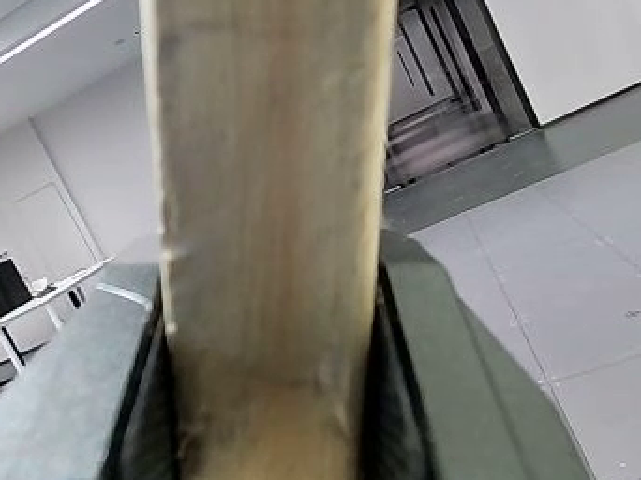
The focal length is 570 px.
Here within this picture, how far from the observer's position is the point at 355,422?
0.232 feet

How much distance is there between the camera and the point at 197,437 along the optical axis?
0.228ft

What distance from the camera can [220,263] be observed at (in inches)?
2.46

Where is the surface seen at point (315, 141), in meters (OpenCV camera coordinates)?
(-0.001, -0.011, 0.060)

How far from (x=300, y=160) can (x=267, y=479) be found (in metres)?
0.04

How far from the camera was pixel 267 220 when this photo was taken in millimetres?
62

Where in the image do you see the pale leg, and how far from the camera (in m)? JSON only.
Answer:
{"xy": [274, 274], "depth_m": 0.063}

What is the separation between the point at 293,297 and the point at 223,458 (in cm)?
2.3

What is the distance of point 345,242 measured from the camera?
6.3 cm

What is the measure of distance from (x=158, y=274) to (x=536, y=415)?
1.78 inches

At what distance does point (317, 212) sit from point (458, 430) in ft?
0.08

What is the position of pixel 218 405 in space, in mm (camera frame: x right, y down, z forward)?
(-12, 19, 68)

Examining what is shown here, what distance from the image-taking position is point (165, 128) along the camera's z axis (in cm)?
5.9

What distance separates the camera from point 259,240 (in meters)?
0.06

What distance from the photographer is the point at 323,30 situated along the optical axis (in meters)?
0.06
